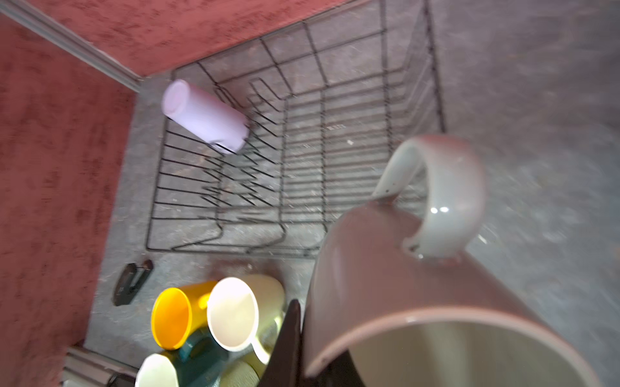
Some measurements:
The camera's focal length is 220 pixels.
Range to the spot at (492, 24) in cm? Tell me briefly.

It's about 34.2 cm away.

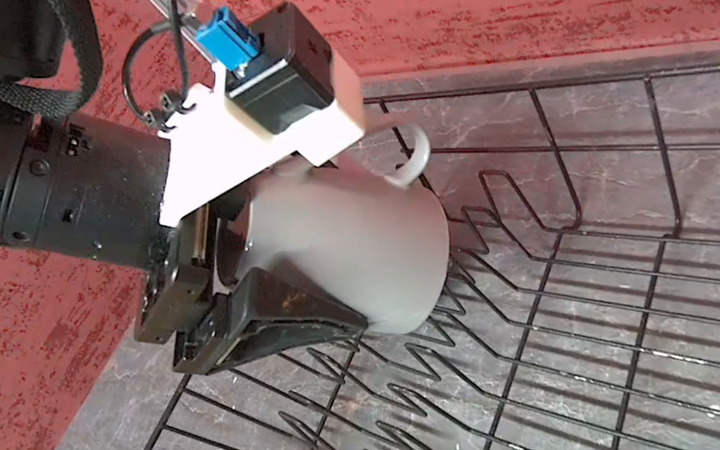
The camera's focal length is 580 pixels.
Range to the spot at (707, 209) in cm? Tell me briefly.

It's about 38.1 cm away.

